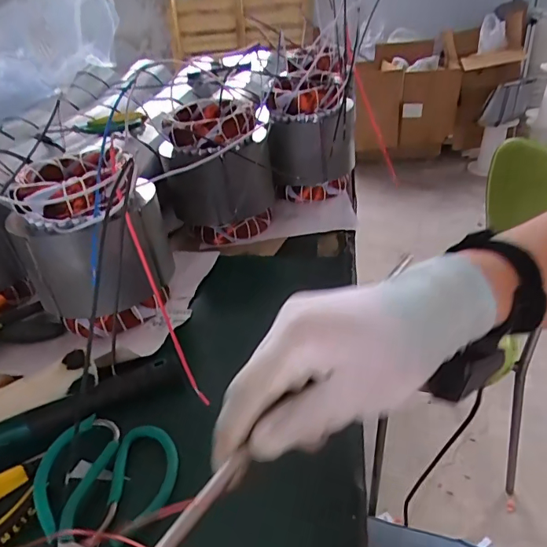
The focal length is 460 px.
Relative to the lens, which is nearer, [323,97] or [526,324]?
[526,324]

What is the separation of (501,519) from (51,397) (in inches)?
43.40

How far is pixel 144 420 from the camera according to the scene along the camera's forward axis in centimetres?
43.0

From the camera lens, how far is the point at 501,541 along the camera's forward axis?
41.42 inches

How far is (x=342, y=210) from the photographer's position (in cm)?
79.1

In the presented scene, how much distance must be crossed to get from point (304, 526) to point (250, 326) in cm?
30.5

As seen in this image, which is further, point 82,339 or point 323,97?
point 323,97

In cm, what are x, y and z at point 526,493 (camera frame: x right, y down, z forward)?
(61.2, 53.4, 111.2)

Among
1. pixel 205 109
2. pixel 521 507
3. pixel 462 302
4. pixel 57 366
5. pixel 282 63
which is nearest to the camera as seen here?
pixel 462 302

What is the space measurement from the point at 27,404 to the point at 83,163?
279mm

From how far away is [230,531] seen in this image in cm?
34.2

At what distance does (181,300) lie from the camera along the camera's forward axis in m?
0.57

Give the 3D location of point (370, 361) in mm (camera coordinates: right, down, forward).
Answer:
(49, 44, 232)

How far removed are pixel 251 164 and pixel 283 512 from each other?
423mm

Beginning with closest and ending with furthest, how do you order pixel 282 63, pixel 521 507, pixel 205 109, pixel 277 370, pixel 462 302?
pixel 277 370 → pixel 462 302 → pixel 205 109 → pixel 282 63 → pixel 521 507

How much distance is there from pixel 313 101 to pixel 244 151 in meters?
0.17

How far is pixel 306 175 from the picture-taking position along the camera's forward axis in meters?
0.78

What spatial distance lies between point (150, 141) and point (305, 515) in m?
0.65

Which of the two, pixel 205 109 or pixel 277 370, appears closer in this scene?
pixel 277 370

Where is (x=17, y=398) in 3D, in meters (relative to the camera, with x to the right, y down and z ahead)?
(-0.223, 0.108, 0.399)

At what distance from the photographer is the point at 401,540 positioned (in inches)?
19.87

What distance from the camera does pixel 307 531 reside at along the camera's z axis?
344 mm

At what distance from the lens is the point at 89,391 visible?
1.393 feet
